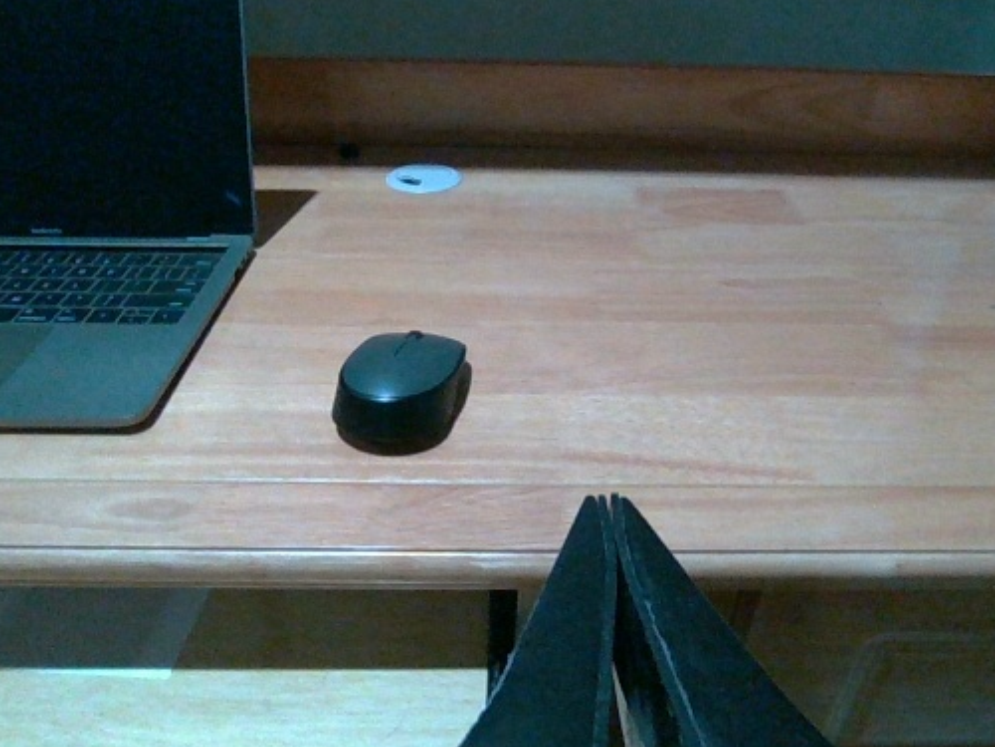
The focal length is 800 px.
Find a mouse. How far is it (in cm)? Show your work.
Pixel: (404, 381)
Edge pixels: (338, 380), (463, 405)
Apparent span = √((463 − 338)² + (405 − 380)²) = 127 px
Actual span ≈ 6.5 cm
Depth = focal length × actual span ÷ apparent span = 800 × 6.5 ÷ 127 = 40.9 cm
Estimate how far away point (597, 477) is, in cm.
37.2
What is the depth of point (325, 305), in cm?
50.2
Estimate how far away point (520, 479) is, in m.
0.369
